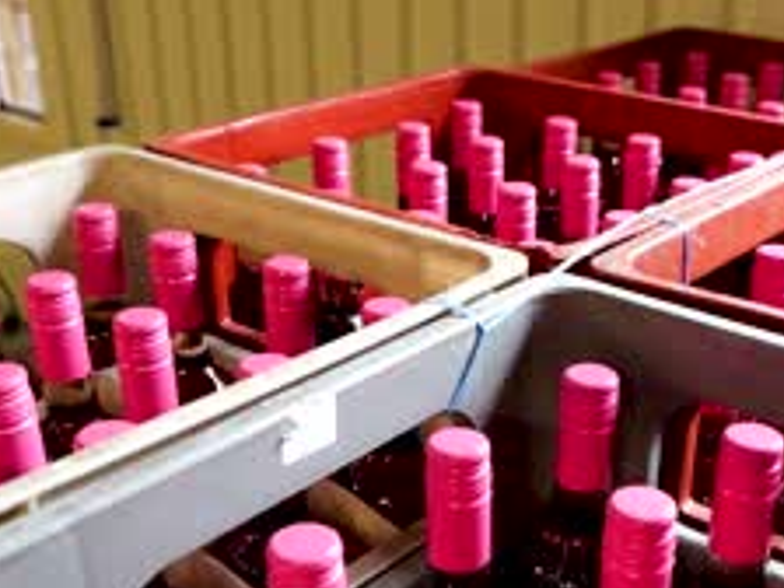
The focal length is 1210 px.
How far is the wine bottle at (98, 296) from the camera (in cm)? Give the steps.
Endpoints: (92, 201), (108, 367)
Real size ≈ 13.3 cm
Size in the image = √((108 - 92)² + (367 - 201)²) = 167 px
Distance from the camera = focal length × real size / size in the image = 1210 × 13.3 / 167 = 96.4 cm
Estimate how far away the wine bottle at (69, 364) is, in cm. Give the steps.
Endpoints: (42, 270), (72, 448)
Real size ≈ 12.2 cm
Size in the image = √((72 - 42)² + (448 - 270)²) = 181 px
Distance from the camera = focal length × real size / size in the image = 1210 × 12.2 / 181 = 81.6 cm
